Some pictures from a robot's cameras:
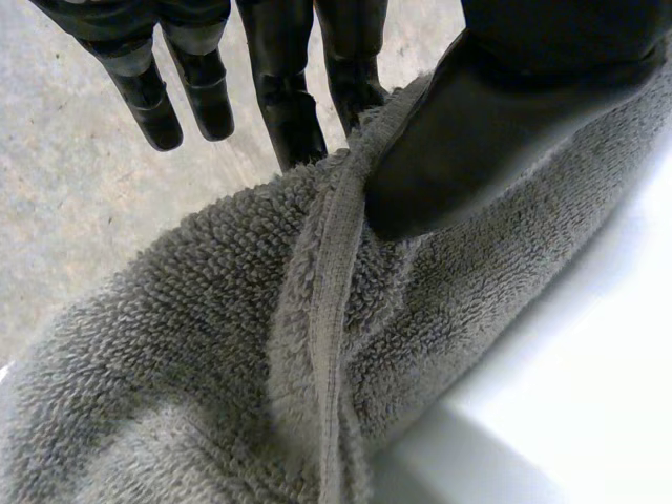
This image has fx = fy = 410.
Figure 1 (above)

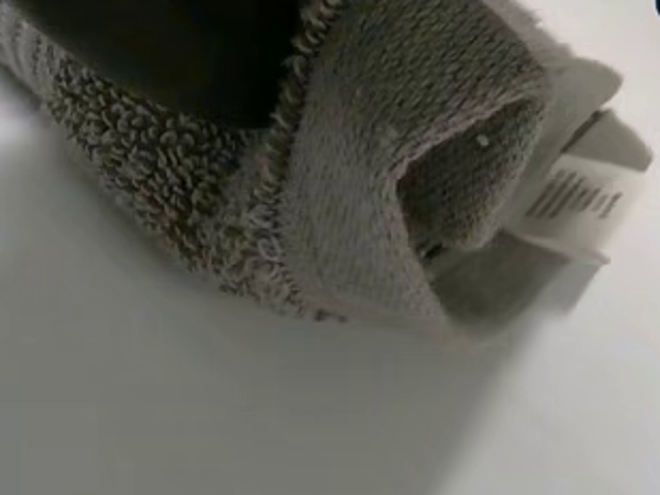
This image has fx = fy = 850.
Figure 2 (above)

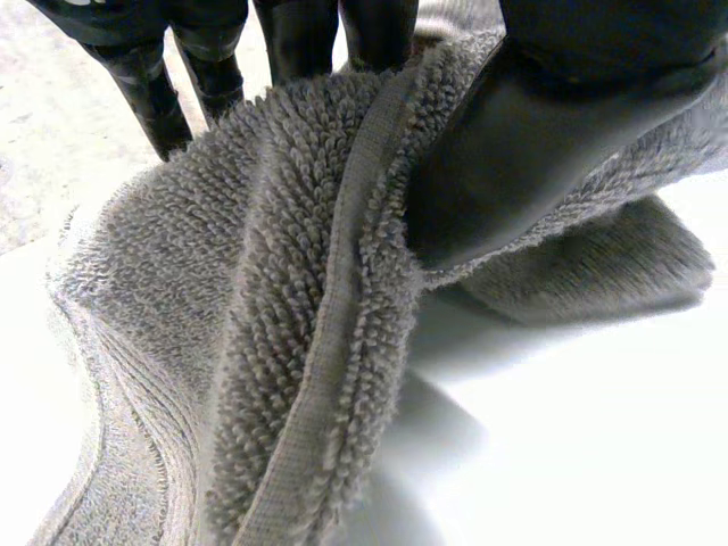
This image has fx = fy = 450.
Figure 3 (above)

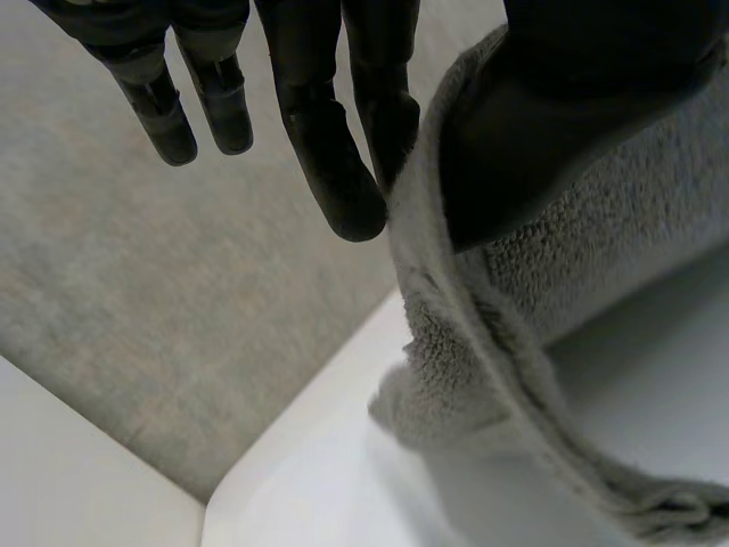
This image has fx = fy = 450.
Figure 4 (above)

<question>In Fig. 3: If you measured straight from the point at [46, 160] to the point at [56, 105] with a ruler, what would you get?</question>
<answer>7.5 centimeters</answer>
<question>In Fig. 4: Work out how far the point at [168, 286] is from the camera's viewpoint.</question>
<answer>62.1 centimeters</answer>
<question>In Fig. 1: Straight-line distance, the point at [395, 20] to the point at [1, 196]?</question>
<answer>72.5 centimeters</answer>
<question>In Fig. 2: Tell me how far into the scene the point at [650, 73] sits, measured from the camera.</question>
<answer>38.3 centimeters</answer>
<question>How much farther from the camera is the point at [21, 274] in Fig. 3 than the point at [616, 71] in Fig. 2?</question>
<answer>14.5 centimeters</answer>
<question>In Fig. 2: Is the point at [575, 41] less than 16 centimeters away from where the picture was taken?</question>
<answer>Nope</answer>
